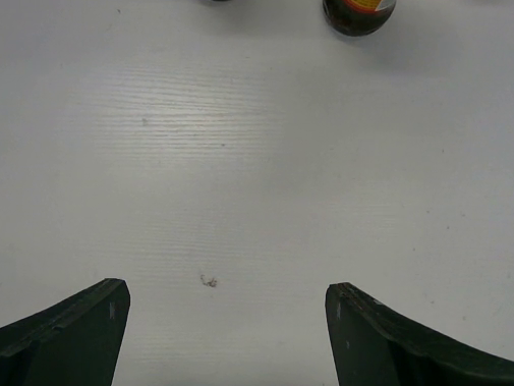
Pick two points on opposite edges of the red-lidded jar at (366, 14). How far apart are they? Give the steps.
Physical size ~ 5.5 cm
Edges: (326, 14), (390, 14)
Apparent size = 390 - 326 = 64 px
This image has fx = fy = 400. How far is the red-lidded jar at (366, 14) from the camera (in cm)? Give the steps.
Depth = focal length * physical size / apparent size = 400 * 5.5 / 64 = 34.4 cm
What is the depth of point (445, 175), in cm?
37.8
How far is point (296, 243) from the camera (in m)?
0.372
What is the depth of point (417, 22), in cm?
37.7
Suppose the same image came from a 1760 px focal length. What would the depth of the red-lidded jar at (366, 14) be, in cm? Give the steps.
Depth = focal length * physical size / apparent size = 1760 * 5.5 / 64 = 151.2 cm
